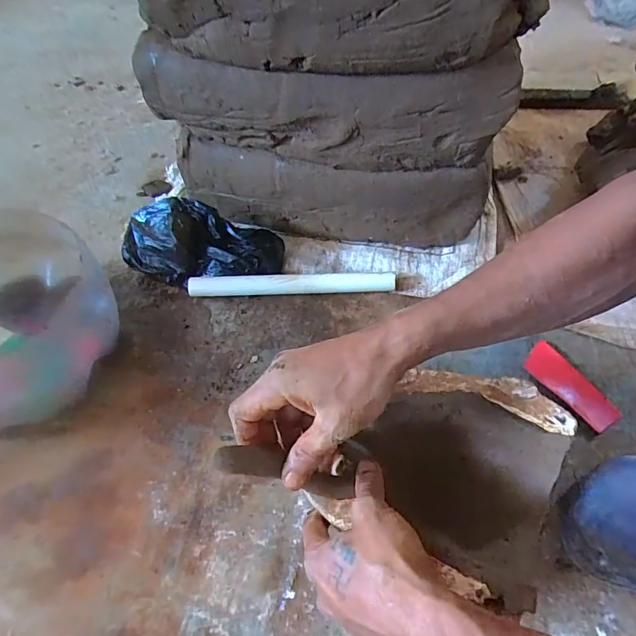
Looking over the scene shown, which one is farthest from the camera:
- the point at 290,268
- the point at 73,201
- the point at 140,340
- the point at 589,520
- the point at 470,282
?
the point at 73,201

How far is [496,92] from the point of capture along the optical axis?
0.417 m

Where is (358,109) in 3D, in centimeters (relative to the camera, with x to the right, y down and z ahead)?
(4.2, -21.6, 44.2)

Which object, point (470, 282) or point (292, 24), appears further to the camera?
point (292, 24)

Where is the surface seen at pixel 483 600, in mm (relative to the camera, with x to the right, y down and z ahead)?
(111, 191, 288)

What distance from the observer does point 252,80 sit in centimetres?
45.1

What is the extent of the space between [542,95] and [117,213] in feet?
2.641

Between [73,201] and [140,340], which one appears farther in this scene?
[73,201]

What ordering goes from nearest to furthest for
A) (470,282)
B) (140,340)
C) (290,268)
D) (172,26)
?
(470,282) → (172,26) → (140,340) → (290,268)

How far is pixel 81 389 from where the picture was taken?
47.9 cm

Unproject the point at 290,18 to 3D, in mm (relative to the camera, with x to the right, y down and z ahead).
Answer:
(-24, -262, 375)

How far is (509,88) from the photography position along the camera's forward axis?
16.33 inches

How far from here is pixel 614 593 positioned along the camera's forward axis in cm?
36.7

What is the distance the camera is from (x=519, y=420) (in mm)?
377

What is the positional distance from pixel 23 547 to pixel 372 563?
1.118 ft

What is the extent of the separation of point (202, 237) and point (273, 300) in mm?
123

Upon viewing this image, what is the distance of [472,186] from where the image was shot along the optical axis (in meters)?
0.511

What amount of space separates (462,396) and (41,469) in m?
0.431

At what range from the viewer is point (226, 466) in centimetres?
30.2

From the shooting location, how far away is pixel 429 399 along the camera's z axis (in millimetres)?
404

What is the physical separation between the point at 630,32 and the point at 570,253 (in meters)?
1.029

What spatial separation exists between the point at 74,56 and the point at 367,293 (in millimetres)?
964

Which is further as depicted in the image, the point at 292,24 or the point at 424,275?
the point at 424,275
